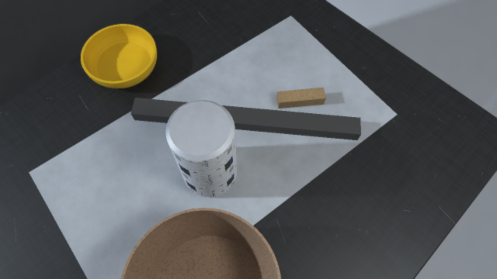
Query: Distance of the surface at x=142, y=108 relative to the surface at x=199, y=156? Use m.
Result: 0.177 m
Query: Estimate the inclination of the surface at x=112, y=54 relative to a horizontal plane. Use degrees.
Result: 0 deg
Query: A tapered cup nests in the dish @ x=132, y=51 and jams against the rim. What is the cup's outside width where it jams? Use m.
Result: 0.095 m
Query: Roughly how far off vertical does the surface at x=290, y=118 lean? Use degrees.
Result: 90 deg
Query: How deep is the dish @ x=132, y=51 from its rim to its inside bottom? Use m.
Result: 0.025 m
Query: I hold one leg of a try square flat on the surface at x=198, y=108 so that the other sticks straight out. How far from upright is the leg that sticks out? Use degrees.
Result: 0 deg
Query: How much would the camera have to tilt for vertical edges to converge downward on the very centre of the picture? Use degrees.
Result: 26 deg
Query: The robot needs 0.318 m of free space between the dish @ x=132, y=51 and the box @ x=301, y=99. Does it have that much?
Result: no
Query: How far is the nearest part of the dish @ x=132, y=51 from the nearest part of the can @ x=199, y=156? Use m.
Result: 0.125 m
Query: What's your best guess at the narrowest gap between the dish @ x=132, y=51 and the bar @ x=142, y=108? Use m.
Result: 0.021 m
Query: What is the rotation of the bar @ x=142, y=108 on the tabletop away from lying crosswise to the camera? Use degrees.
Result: 6 deg
